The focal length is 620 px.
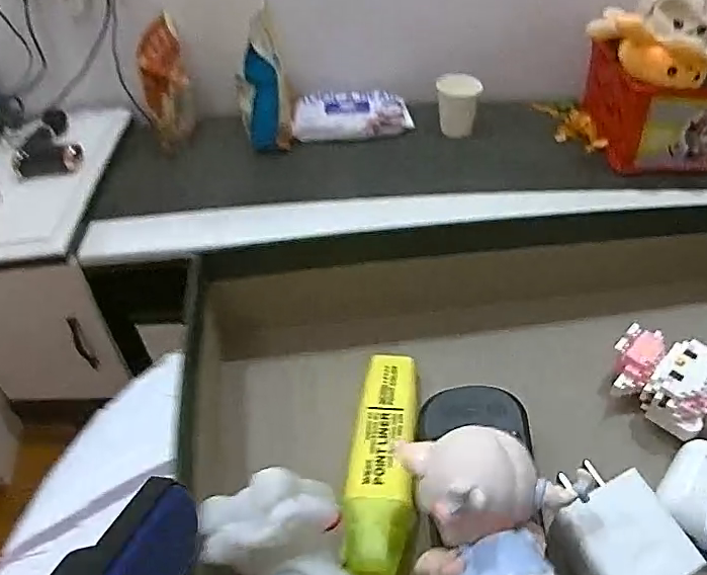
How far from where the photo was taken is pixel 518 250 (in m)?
0.29

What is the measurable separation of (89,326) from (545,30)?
0.92 m

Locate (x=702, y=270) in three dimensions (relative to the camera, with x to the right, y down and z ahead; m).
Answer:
(0.188, -0.010, 0.300)

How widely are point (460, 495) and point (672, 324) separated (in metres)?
0.18

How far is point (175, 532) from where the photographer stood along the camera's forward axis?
104 mm

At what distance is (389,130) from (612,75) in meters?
0.38

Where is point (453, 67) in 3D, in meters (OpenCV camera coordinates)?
(0.172, -0.397, 1.065)

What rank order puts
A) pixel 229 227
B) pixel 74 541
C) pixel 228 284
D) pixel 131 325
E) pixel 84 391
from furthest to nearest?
1. pixel 84 391
2. pixel 131 325
3. pixel 229 227
4. pixel 228 284
5. pixel 74 541

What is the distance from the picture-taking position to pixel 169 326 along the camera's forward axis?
0.97m

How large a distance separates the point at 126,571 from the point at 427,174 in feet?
2.92

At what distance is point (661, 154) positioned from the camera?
905mm

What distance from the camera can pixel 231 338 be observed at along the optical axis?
0.30 metres

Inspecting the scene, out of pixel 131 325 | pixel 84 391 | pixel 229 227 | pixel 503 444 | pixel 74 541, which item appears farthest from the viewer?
pixel 84 391

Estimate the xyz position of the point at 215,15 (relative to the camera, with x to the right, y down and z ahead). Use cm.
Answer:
(-24.8, -46.2, 98.5)

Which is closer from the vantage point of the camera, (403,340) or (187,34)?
(403,340)

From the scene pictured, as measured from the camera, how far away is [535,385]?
279 mm

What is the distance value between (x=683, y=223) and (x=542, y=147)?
0.74 metres

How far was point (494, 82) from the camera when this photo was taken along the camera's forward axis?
3.558ft

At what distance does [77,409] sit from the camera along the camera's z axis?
1105 mm

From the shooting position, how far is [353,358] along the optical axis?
0.30 metres

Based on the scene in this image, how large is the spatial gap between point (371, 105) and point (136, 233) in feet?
1.46

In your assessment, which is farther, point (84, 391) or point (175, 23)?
point (84, 391)

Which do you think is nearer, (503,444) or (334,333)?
(503,444)
